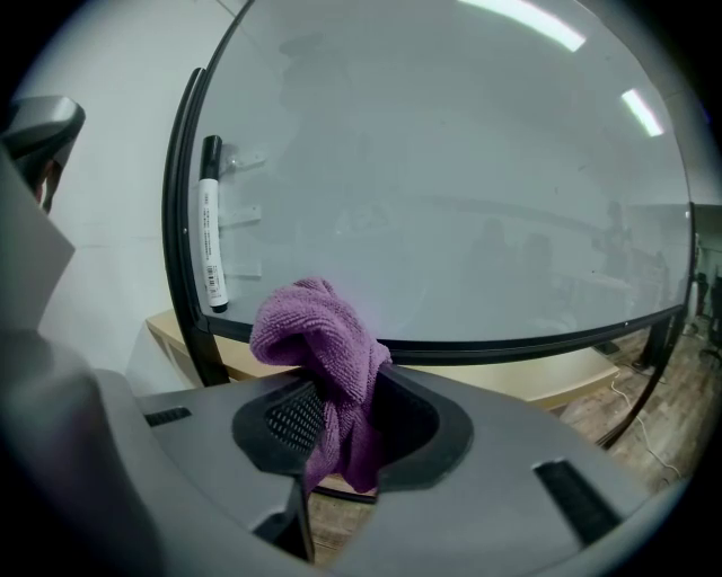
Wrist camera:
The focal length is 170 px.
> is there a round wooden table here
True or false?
False.
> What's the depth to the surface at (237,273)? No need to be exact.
118 millimeters.
